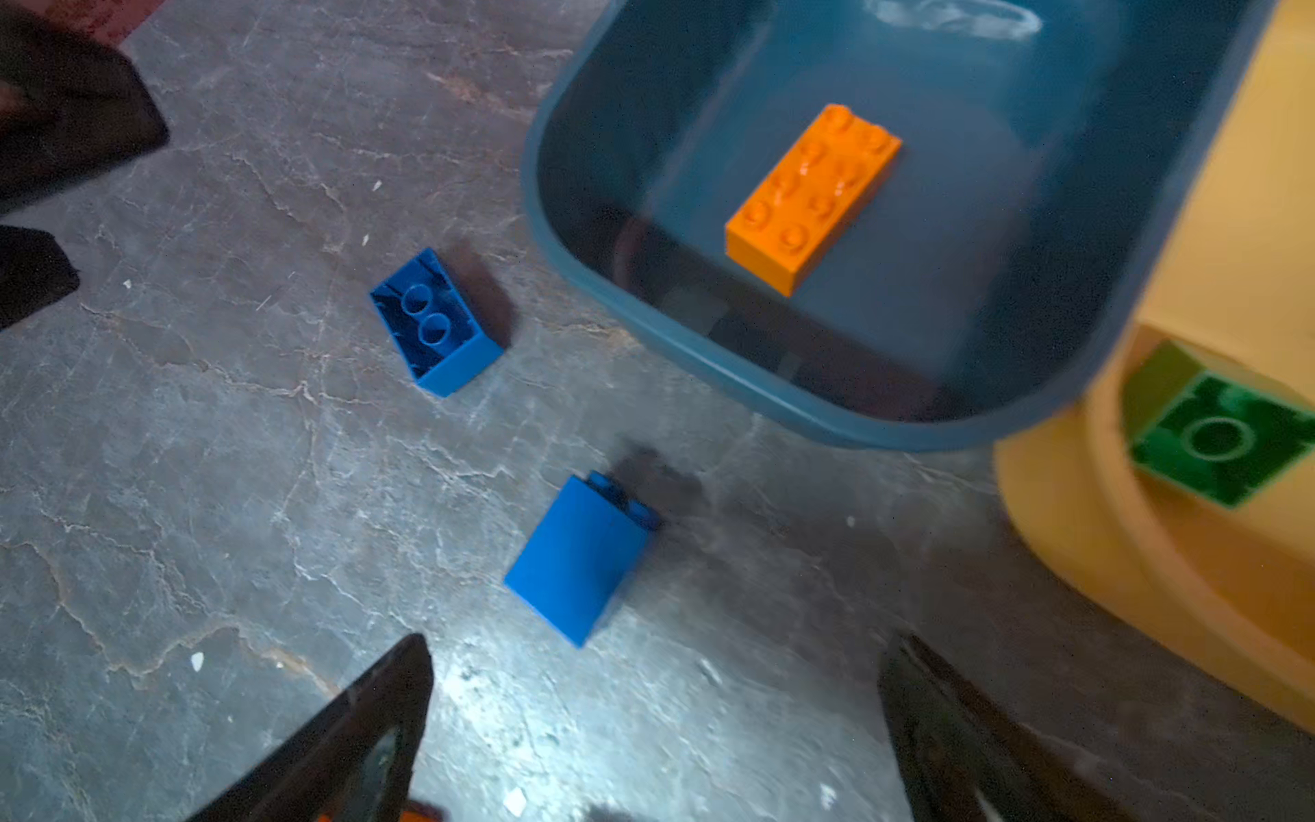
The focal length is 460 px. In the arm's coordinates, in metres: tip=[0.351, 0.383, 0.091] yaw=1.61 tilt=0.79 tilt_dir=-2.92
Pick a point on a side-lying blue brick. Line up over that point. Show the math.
Side-lying blue brick: pixel (576, 559)
Where the gripper would land: (682, 617)
Offset right in the image ≈ -0.029 m
Offset up in the image ≈ 0.019 m
Image right, in the arm's axes = (cos(yaw), sin(yaw)) = (cos(1.61), sin(1.61)) = (-0.039, 0.999)
Image up, in the arm's axes = (-sin(yaw), cos(yaw)) = (-0.999, -0.039)
Move = offset right * image right + offset up * image up = -0.029 * (-0.039, 0.999) + 0.019 * (-0.999, -0.039) = (-0.018, -0.030) m
New position = tip + move = (0.351, 0.383) + (-0.018, -0.030) = (0.333, 0.353) m
Length of the move = sqrt((-0.018)^2 + (-0.030)^2) = 0.035 m
Lined up to begin with (within 0.02 m)? 0.035 >= 0.02, so no
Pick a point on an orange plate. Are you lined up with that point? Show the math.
Orange plate: pixel (810, 196)
Where the gripper would land: (682, 617)
Offset right in the image ≈ 0.054 m
Offset up in the image ≈ 0.136 m
Image right, in the arm's axes = (cos(yaw), sin(yaw)) = (cos(1.61), sin(1.61)) = (-0.039, 0.999)
Image up, in the arm's axes = (-sin(yaw), cos(yaw)) = (-0.999, -0.039)
Move = offset right * image right + offset up * image up = 0.054 * (-0.039, 0.999) + 0.136 * (-0.999, -0.039) = (-0.138, 0.049) m
New position = tip + move = (0.351, 0.383) + (-0.138, 0.049) = (0.213, 0.432) m
Length of the move = sqrt((-0.138)^2 + 0.049^2) = 0.146 m
Lined up (within 0.02 m)? 0.146 >= 0.02, so no
